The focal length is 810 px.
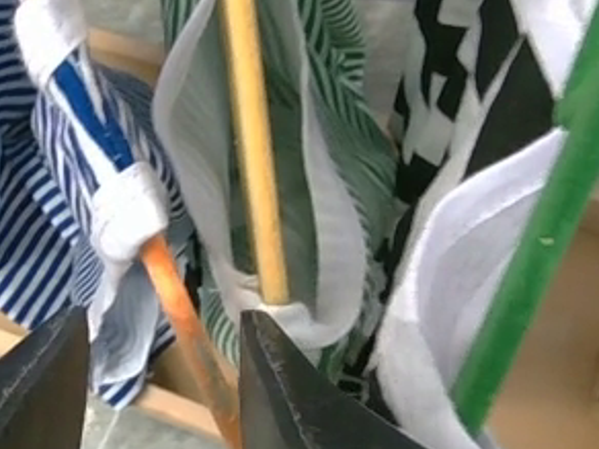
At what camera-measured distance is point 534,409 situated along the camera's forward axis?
0.543 meters

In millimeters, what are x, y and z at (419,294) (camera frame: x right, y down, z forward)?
(22, 13, 155)

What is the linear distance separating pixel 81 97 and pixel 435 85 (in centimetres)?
17.9

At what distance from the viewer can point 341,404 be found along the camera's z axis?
98 millimetres

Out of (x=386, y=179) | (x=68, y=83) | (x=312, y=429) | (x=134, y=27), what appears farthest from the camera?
(x=134, y=27)

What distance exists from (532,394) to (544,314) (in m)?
0.055

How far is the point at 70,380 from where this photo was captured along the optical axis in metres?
0.126

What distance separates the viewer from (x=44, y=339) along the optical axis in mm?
119

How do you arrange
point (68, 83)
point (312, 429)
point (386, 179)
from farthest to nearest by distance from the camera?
point (386, 179), point (68, 83), point (312, 429)

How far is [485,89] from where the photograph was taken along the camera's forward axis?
24.9 cm

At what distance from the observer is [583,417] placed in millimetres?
542

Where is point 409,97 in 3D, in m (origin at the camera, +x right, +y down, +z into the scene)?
(0.045, -0.053, 0.345)

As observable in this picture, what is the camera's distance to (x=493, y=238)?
0.178 metres

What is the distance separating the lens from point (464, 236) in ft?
0.572

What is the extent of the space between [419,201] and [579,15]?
0.086 m

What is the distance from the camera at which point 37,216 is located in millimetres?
420

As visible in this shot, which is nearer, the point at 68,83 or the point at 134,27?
the point at 68,83

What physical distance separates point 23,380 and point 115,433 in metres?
0.447

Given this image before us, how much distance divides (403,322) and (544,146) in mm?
54

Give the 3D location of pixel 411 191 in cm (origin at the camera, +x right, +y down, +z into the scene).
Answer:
(4.0, -1.2, 30.8)

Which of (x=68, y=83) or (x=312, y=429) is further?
(x=68, y=83)

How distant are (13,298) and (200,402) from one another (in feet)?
0.455
